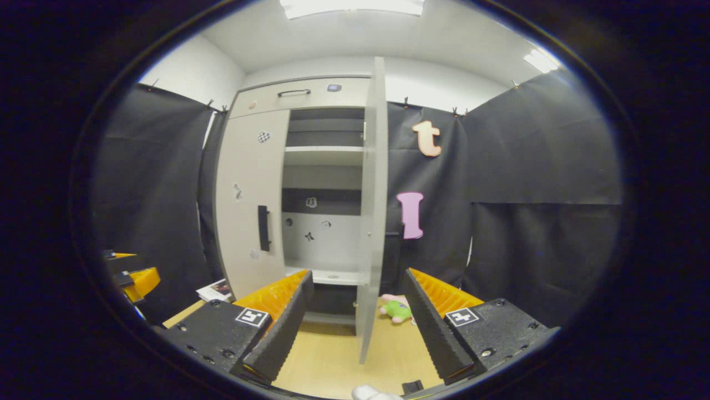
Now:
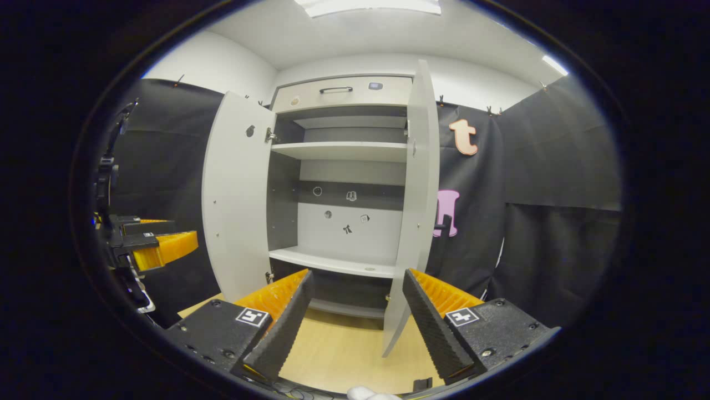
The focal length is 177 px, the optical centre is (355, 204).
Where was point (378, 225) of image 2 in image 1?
[339, 231]
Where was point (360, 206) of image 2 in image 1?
[321, 213]
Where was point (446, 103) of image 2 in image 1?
[410, 104]
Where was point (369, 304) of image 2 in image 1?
[337, 312]
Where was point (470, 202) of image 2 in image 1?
[434, 203]
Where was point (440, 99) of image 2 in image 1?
[404, 100]
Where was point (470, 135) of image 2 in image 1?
[434, 137]
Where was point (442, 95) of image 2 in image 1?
[407, 96]
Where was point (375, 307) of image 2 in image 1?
[343, 314]
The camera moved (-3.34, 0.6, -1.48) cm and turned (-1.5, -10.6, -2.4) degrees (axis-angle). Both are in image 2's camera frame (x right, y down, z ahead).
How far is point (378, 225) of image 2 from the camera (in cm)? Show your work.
Match in image 1: (339, 231)
Lens distortion: small
With the camera's turn undone = (339, 231) rotated by (1.5, 10.6, 2.4) degrees = (371, 226)
Shift in x = 371 − 378 = -7 px, too small to triangulate
Depth ≈ 80.4 cm
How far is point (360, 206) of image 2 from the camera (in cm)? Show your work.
Match in image 1: (321, 213)
Lens distortion: small
With the camera's turn undone = (321, 213) rotated by (1.5, 10.6, 2.4) degrees = (354, 208)
Shift in x = 354 − 360 = -6 px, too small to triangulate
Depth ≈ 81.4 cm
